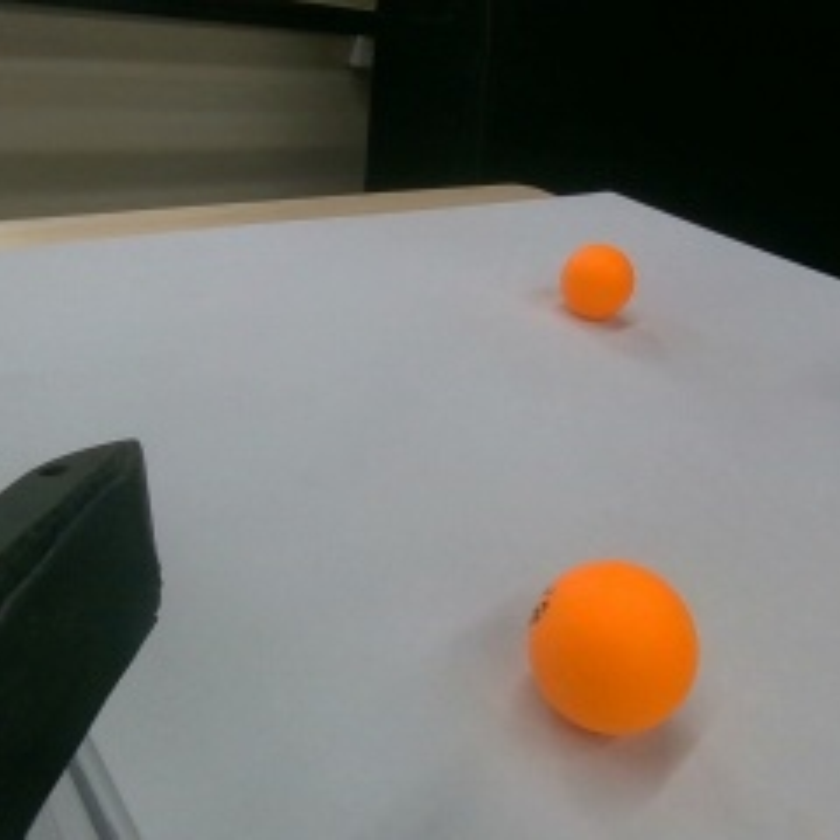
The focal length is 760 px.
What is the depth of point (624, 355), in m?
0.386
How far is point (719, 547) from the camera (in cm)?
26.0
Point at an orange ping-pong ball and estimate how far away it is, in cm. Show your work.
Position in the image: (610, 635)
Opposite edges: (614, 561), (614, 733)
Size in the image = 733 - 561 = 172 px
Actual size ≈ 3.8 cm
Depth = focal length × actual size / size in the image = 760 × 3.8 / 172 = 16.8 cm
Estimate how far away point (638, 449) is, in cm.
30.9
